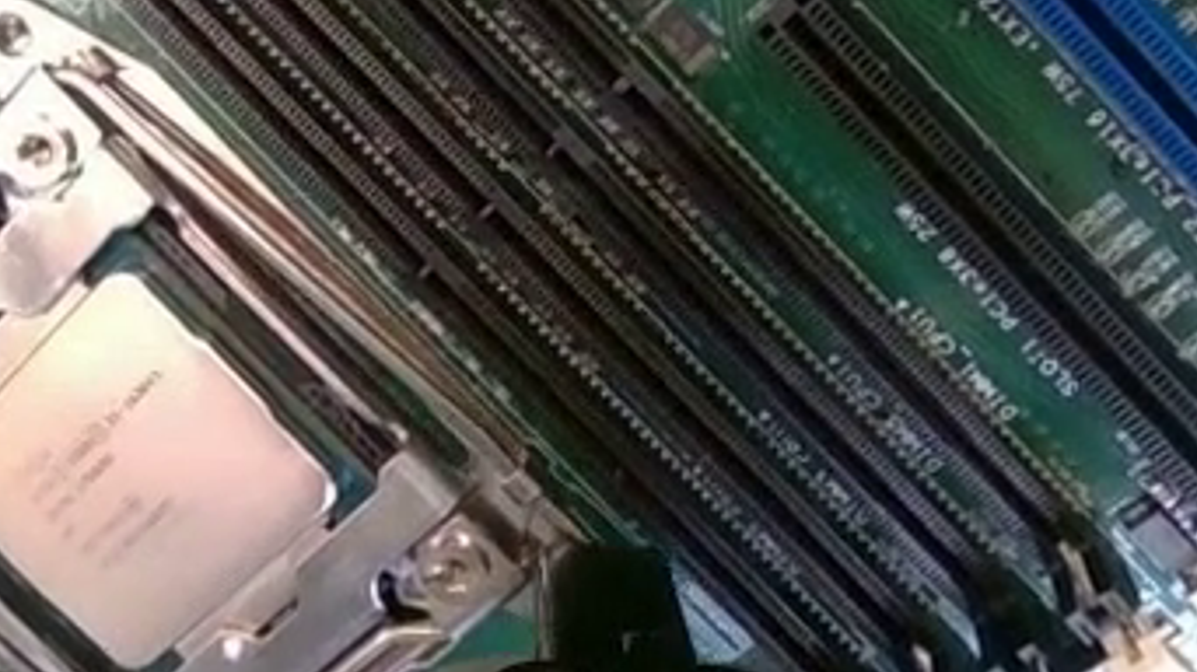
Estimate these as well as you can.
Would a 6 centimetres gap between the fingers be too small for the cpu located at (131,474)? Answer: No
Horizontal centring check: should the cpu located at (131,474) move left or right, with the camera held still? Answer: Right
